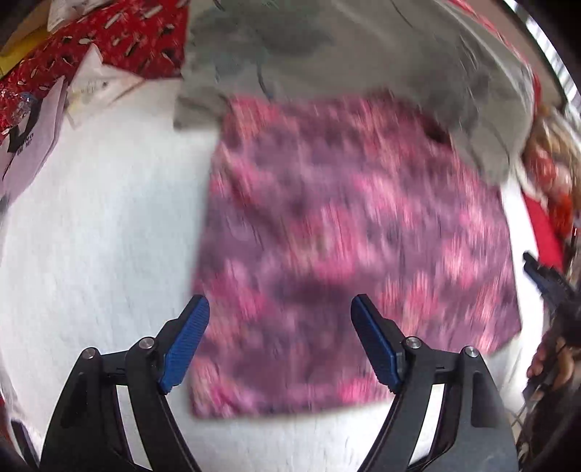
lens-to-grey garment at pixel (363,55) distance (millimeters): 180
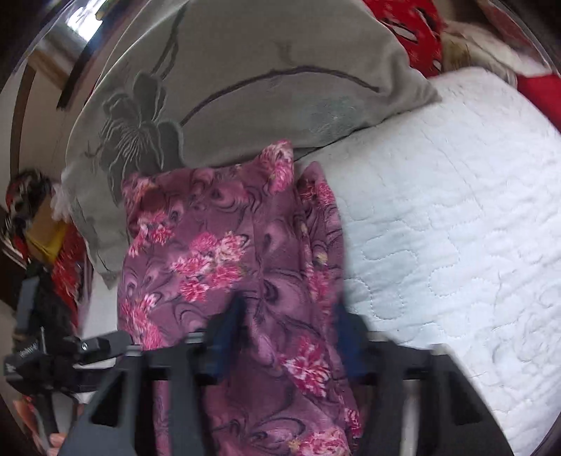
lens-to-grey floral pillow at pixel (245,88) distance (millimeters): 144
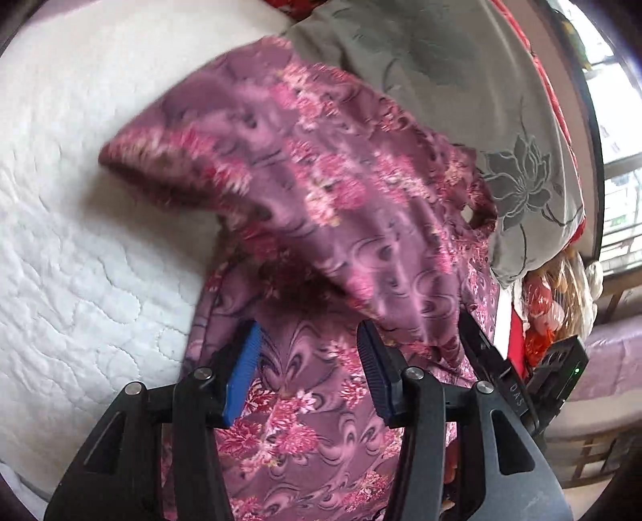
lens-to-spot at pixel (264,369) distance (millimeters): 123
